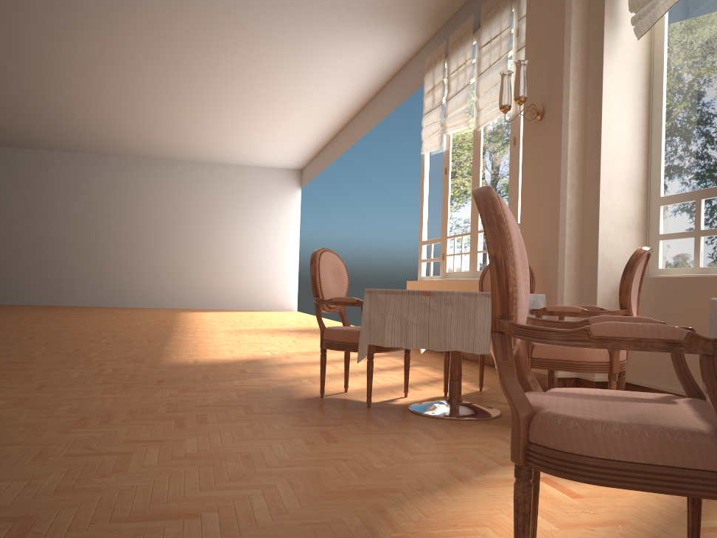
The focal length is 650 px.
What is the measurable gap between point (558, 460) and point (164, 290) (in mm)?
17126

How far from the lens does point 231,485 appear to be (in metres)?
2.18

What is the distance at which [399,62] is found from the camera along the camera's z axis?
31.4 feet

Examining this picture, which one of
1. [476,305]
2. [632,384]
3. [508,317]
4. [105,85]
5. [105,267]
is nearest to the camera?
[508,317]

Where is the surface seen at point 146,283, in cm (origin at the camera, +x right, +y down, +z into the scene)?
(-565, 38, 1736)

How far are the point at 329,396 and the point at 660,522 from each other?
2372 mm

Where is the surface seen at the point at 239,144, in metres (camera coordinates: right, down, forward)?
(-2.82, -2.93, 15.49)

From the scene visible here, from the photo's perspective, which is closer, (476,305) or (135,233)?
(476,305)

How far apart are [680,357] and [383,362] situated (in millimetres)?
4465

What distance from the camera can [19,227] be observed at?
16624 millimetres

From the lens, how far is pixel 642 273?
3370 mm

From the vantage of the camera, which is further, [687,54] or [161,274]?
[161,274]

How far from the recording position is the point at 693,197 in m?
3.87

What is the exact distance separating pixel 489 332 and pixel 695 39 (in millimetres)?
2279

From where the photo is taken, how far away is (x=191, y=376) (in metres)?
4.71

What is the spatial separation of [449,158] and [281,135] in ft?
24.9

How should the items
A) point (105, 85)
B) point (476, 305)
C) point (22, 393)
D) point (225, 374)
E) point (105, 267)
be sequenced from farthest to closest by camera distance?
point (105, 267) → point (105, 85) → point (225, 374) → point (22, 393) → point (476, 305)

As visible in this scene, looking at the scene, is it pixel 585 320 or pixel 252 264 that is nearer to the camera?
pixel 585 320

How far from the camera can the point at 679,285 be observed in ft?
12.3

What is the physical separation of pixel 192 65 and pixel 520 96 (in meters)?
6.90

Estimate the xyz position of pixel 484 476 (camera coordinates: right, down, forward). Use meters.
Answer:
(0.46, 0.76, 2.39)

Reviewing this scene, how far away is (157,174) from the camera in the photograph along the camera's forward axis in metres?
17.5

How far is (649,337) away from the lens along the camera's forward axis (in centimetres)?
123
